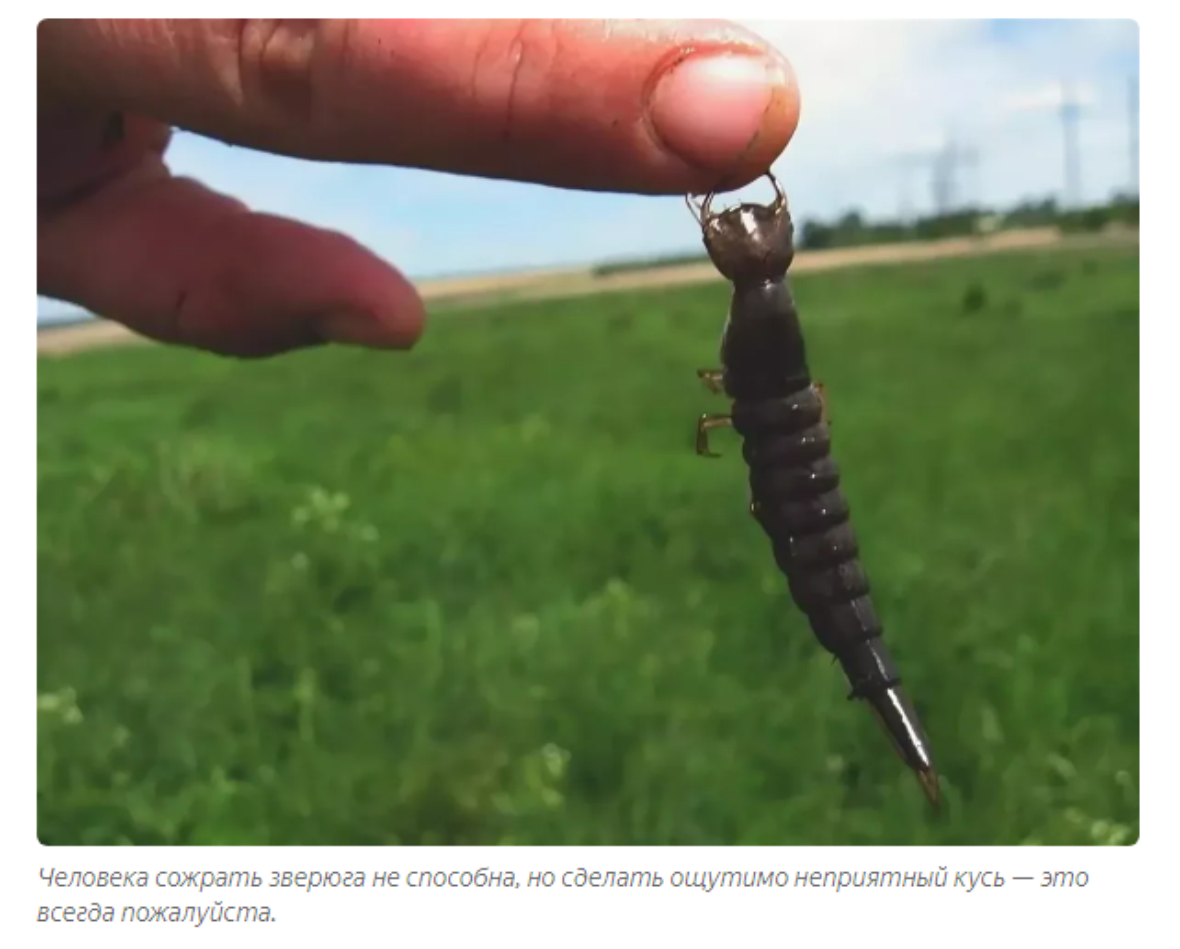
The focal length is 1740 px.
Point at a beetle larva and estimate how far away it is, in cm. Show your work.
Position in the image: (800, 460)
Edge pixels: (712, 195), (932, 802)
Size in pixels = sqrt((932 - 712)^2 + (802 - 195)^2) = 646 px
Physical size ≈ 6.0 cm
Depth = focal length * physical size / size in pixels = 1740 * 6.0 / 646 = 16.2 cm
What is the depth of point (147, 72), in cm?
18.5
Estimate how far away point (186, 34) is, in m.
0.182
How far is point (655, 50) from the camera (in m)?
0.162
